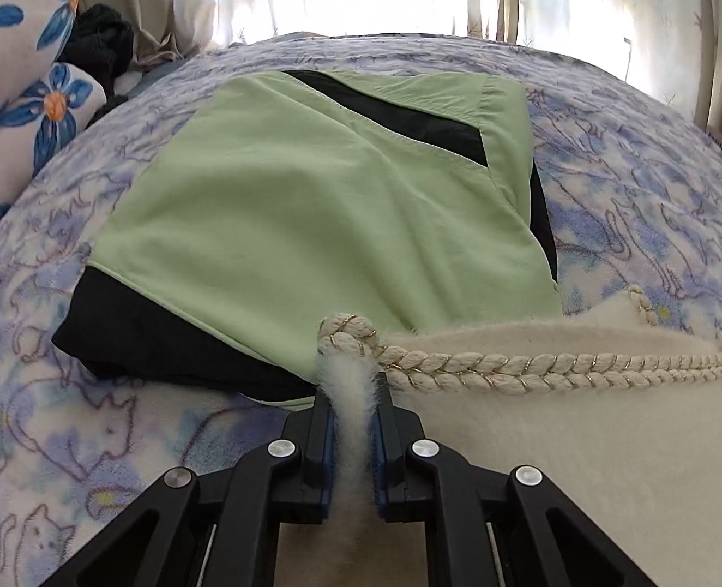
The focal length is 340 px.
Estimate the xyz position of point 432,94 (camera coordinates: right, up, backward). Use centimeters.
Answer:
(5.9, 16.0, -23.3)

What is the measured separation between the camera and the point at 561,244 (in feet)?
0.646

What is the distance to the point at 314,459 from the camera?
0.071 m

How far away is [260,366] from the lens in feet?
0.416

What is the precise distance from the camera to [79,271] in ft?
0.650

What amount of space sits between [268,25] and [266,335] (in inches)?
46.05

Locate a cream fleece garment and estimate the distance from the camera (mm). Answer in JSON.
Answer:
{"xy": [593, 454], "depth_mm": 86}

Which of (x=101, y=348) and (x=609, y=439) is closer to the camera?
(x=609, y=439)

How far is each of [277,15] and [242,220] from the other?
3.596ft

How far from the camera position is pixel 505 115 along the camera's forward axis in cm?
18.5

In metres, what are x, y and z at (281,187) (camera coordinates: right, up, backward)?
(-0.040, 0.055, -0.164)

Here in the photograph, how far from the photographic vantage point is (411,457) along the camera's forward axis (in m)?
0.071

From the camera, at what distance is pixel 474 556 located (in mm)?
42

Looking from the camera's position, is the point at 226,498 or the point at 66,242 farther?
the point at 66,242

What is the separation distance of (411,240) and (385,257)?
0.053 ft

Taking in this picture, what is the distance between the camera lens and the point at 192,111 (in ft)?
1.172

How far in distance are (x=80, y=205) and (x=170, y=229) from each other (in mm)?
217

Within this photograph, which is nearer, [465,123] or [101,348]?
[101,348]
